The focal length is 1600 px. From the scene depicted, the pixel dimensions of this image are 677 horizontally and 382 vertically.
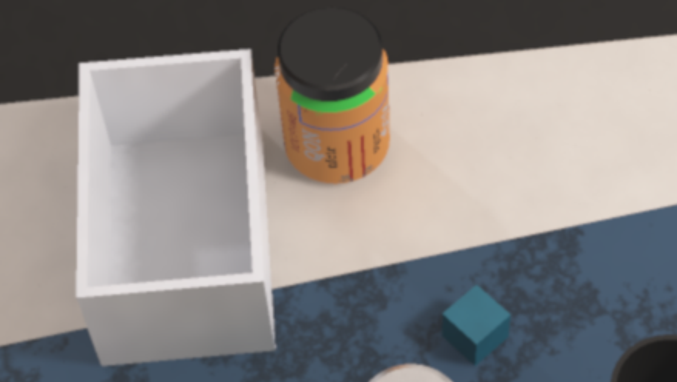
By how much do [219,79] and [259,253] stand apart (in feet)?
0.463

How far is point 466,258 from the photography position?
0.980 m

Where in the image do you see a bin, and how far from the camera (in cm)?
(173,208), 100.5 cm

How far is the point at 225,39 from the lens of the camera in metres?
1.454

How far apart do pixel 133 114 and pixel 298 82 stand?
129 millimetres

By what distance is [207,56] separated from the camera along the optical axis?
3.179ft

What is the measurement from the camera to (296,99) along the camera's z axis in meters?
0.947

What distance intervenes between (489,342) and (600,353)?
68 mm

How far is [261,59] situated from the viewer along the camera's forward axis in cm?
148.3

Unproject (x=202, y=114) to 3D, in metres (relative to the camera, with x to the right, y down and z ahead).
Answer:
(-0.086, -0.048, 1.012)

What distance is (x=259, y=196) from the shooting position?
924 millimetres

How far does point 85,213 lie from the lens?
2.988 ft

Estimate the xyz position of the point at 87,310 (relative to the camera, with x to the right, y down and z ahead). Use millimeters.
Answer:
(-140, 66, 894)

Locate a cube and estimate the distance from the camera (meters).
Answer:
(475, 325), 0.922 meters

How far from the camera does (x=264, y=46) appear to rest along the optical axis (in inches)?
57.81
